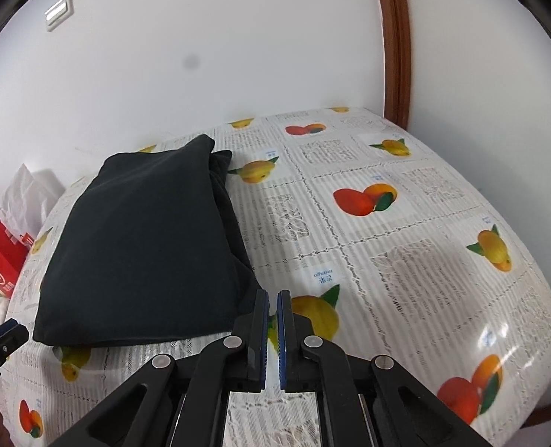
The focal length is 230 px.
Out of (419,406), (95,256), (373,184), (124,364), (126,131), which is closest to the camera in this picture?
(419,406)

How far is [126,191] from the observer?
0.717ft

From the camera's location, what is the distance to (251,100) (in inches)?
19.14

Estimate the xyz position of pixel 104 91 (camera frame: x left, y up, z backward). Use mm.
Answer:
(404, 326, -364)

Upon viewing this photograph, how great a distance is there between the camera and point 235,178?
1.072ft

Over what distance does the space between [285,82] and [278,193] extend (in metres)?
0.35

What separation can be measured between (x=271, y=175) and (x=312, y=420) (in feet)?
0.95

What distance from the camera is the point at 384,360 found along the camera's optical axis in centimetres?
6.2

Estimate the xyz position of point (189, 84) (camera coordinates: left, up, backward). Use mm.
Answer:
(192, 321, -426)

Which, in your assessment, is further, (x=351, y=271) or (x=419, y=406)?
(x=351, y=271)

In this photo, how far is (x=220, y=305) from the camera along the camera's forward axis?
133 mm

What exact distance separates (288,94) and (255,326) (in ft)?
1.77

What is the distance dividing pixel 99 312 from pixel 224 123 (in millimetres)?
488

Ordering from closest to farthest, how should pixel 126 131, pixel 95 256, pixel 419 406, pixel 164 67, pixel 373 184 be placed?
pixel 419 406 → pixel 95 256 → pixel 373 184 → pixel 164 67 → pixel 126 131

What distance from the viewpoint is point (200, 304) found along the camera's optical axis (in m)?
0.13

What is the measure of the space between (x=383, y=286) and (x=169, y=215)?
0.632ft

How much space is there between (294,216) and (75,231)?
26.7 cm

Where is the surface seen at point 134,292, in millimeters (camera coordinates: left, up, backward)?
(105, -50, -142)

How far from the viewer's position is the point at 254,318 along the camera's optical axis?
9.0 cm

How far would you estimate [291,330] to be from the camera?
0.08 m

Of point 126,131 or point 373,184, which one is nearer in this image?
point 373,184

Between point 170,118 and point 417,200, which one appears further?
point 170,118

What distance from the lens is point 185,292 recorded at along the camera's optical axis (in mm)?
138
